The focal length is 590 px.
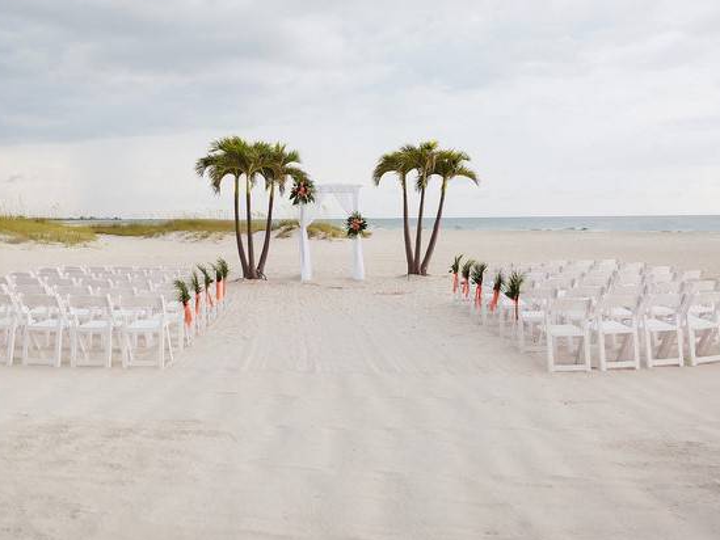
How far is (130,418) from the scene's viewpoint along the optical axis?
5.82 meters

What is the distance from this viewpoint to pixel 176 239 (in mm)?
43851

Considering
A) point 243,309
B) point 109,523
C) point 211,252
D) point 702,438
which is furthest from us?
point 211,252

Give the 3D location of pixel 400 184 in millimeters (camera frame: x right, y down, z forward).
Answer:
(1488, -3179, 21991)

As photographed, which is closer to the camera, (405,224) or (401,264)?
(405,224)

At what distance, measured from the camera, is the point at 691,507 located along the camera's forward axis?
13.4 feet

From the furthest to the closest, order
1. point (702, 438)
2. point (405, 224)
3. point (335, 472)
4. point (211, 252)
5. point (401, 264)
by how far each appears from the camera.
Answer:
point (211, 252)
point (401, 264)
point (405, 224)
point (702, 438)
point (335, 472)

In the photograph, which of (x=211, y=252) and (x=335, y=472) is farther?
(x=211, y=252)

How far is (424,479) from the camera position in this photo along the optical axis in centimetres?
451

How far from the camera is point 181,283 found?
9794 mm

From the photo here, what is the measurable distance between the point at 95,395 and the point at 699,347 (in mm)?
8351

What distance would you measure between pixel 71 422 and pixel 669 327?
762 centimetres

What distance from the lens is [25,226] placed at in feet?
114

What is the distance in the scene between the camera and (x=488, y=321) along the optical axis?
12.4 metres

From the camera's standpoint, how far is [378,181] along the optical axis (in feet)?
71.0

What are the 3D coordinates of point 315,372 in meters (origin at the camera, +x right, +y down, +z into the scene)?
(-0.60, 1.36, 7.88)

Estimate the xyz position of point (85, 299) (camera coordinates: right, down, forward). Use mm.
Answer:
(-3777, 406, 8032)

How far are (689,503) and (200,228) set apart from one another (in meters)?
44.3

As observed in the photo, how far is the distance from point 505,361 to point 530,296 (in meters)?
1.72

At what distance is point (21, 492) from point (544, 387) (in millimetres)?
5630

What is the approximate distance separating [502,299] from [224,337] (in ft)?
16.9

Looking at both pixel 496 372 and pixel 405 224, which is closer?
pixel 496 372

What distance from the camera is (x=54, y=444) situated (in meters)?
5.03
